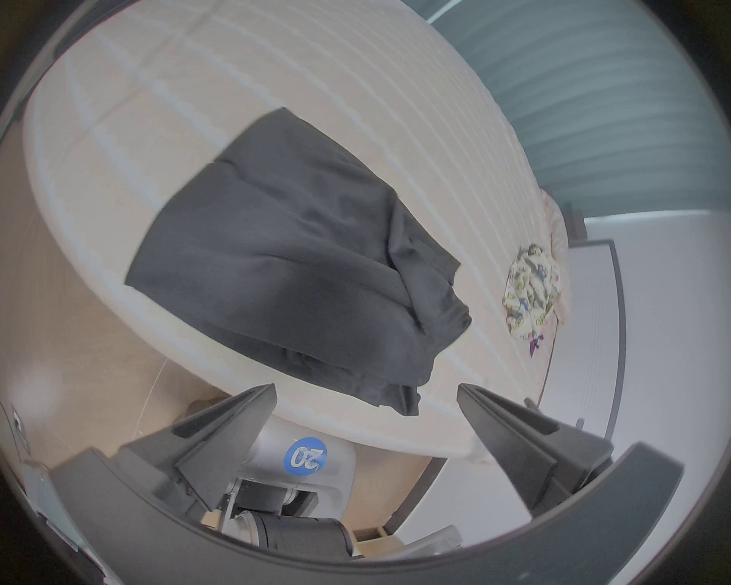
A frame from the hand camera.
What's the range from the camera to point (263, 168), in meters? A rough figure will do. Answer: Around 0.13 m
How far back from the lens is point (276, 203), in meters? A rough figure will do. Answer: Around 0.13 m
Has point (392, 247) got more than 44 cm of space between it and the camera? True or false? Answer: False
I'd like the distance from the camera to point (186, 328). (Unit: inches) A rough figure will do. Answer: Around 5 in
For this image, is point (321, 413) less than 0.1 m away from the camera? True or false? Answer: False
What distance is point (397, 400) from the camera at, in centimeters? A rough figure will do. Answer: Around 21 cm
